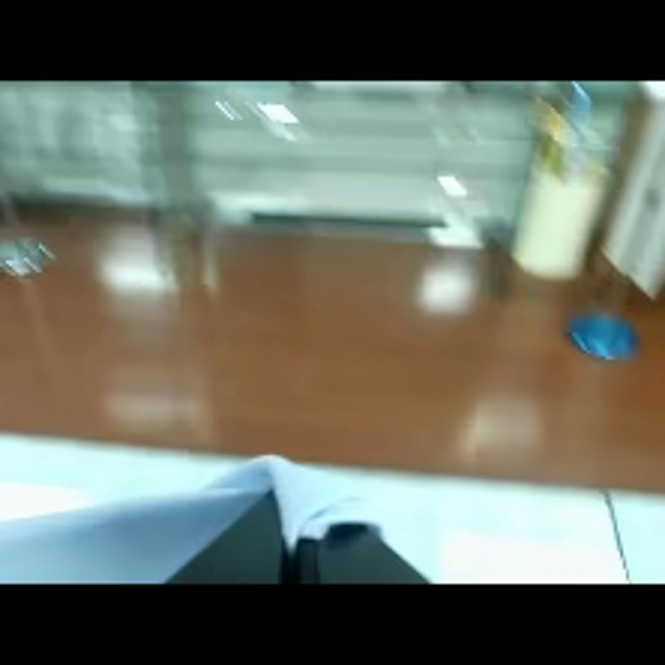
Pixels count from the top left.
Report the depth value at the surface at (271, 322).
about 114.4 centimeters
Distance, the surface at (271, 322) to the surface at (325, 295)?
about 12.0 centimeters
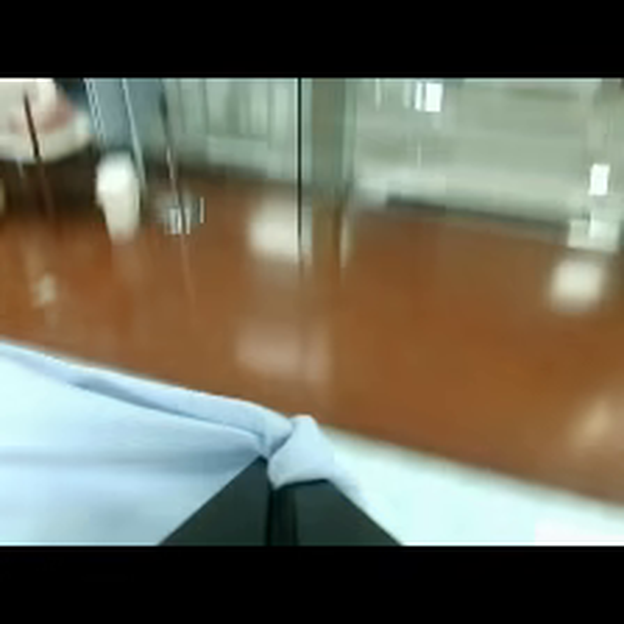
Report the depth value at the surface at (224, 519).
about 14.2 centimeters
